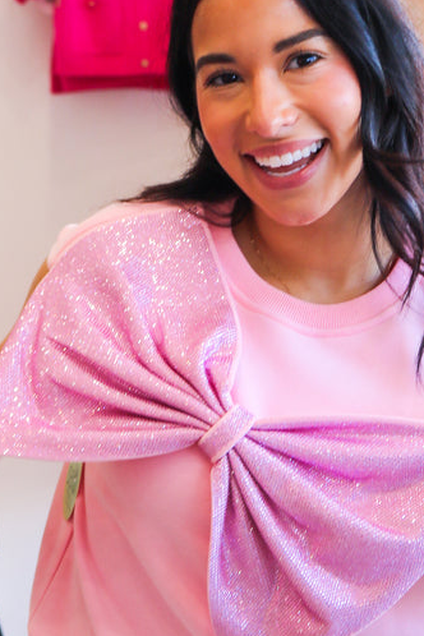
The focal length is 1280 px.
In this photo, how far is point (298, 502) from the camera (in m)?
1.00

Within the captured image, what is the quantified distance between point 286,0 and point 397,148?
17 centimetres

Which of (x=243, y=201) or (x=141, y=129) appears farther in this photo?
(x=141, y=129)

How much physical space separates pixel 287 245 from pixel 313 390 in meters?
0.15

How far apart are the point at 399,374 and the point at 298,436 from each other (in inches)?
5.0

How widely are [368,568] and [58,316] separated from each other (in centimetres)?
32

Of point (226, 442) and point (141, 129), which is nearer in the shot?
point (226, 442)

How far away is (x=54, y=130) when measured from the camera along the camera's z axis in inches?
132

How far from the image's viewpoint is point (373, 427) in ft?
3.34

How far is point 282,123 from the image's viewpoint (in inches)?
40.2

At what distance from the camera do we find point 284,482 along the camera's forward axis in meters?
1.00

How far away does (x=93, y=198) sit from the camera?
11.1 ft

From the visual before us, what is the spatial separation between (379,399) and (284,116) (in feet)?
0.81

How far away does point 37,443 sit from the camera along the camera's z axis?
992 mm

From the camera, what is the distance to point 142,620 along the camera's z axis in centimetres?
106

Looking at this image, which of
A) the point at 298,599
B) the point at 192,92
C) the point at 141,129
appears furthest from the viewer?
the point at 141,129

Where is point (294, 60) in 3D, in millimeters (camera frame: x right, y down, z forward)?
(68, -209, 1058)

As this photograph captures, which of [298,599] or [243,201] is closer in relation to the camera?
[298,599]

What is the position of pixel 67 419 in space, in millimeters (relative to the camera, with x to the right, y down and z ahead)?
(-114, 80, 1017)

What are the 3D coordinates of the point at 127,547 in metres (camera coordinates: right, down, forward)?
(-0.07, 0.19, 1.08)

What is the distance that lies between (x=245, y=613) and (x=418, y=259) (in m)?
0.34

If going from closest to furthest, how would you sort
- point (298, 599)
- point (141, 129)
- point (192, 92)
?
1. point (298, 599)
2. point (192, 92)
3. point (141, 129)

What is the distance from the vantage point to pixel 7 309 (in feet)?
11.1
